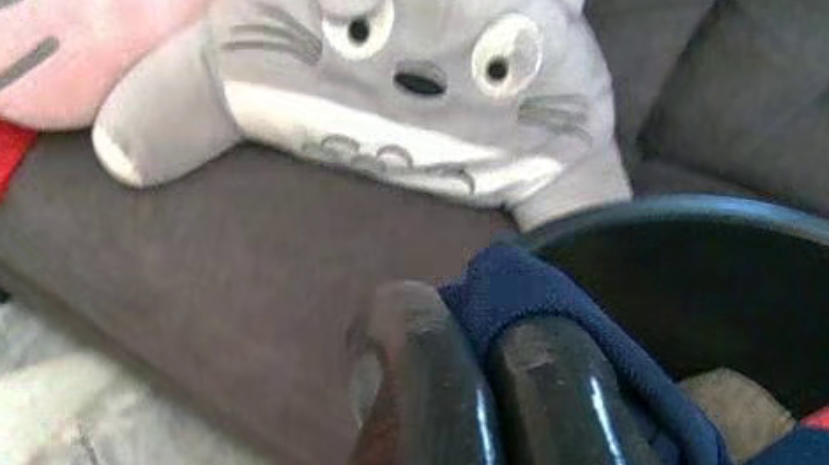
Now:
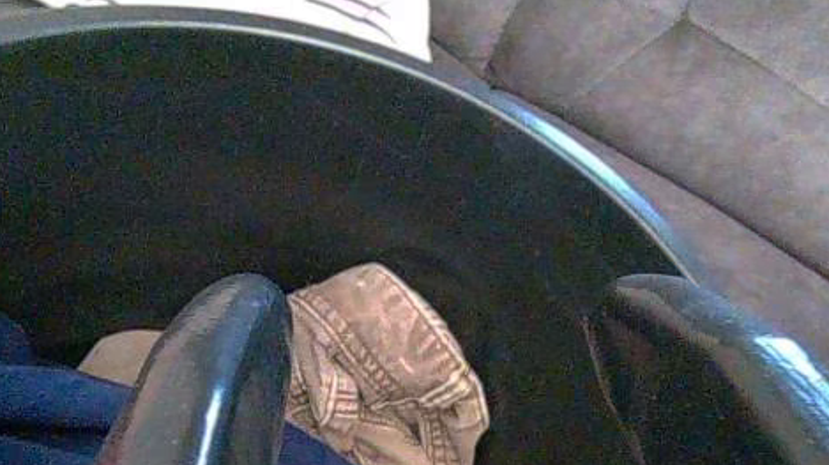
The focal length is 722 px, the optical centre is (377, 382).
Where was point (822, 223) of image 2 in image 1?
out of view
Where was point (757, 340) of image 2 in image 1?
on the gripper
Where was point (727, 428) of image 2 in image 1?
on the gripper
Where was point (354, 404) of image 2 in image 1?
out of view
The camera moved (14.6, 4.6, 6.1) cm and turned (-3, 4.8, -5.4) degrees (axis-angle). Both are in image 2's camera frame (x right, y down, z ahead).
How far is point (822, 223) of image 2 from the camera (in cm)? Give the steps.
Same point in image 1: out of view, so can't triangulate
Depth by eye: about 71.2 cm
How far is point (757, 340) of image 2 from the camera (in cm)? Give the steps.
Same point in image 1: it moves with the camera, so can't triangulate
Depth by eye: about 7.2 cm
